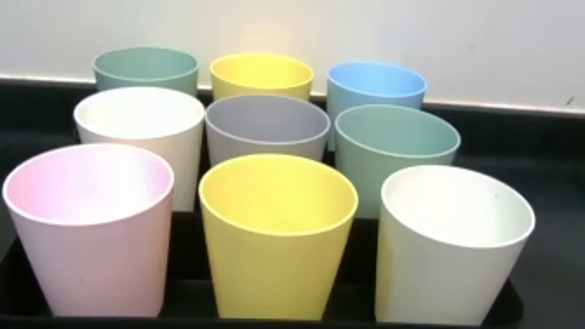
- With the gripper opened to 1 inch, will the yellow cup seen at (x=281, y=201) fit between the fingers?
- No.
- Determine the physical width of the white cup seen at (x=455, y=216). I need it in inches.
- 2.5 inches.
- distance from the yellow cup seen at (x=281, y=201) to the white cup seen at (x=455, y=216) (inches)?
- 3.7 inches.
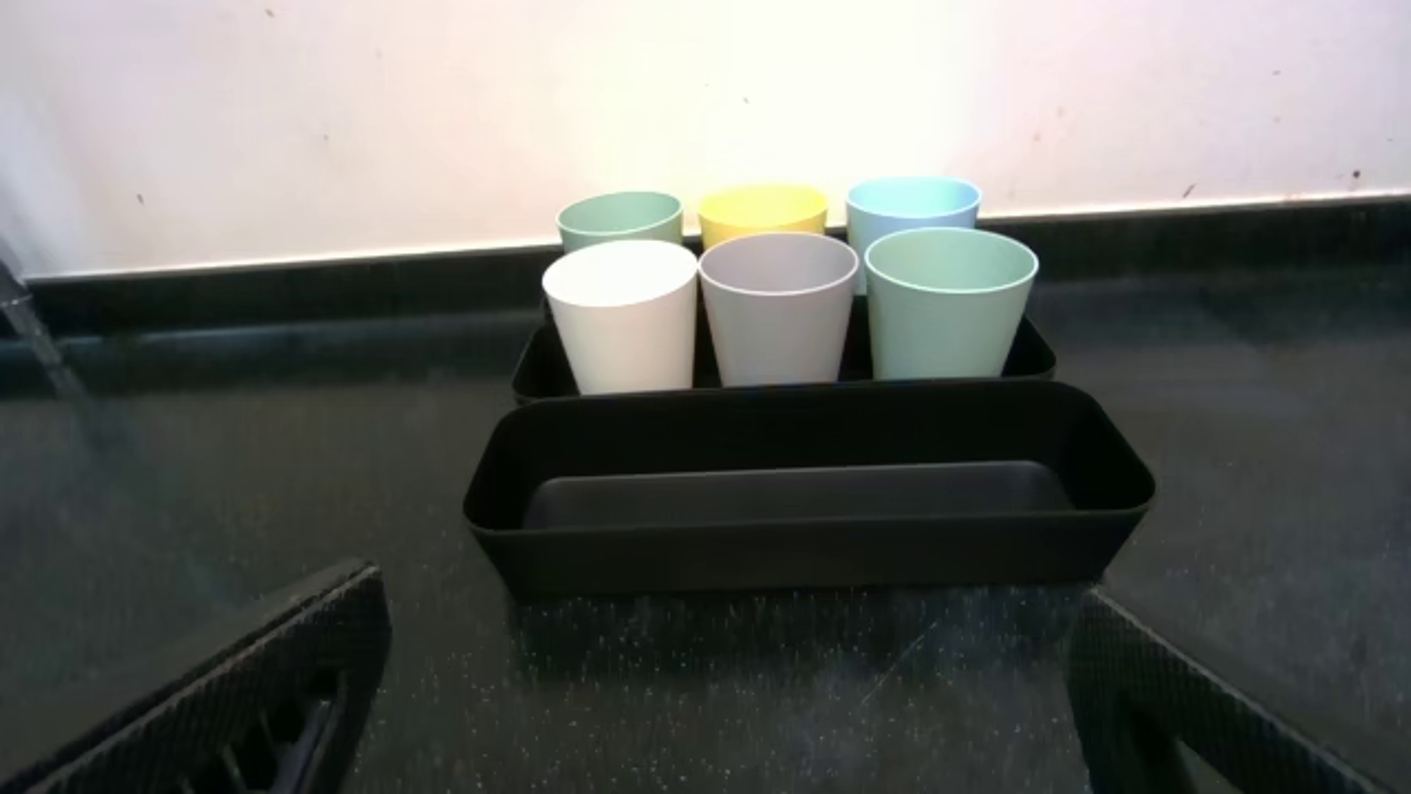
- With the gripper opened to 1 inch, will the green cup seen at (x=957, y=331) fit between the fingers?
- No.
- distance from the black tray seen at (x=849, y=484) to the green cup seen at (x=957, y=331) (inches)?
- 3.3 inches.
